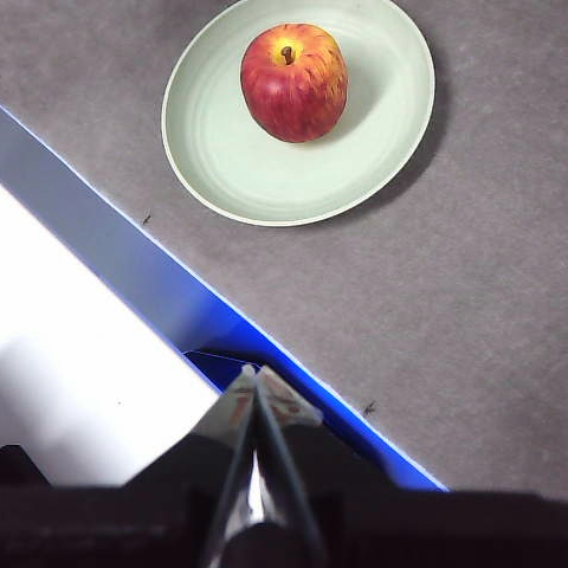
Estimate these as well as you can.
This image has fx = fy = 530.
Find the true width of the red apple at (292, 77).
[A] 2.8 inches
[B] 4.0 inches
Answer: A
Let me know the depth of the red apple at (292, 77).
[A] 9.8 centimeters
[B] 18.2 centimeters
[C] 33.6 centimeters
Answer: C
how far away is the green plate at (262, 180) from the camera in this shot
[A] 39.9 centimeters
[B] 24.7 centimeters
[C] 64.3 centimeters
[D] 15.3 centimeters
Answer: A
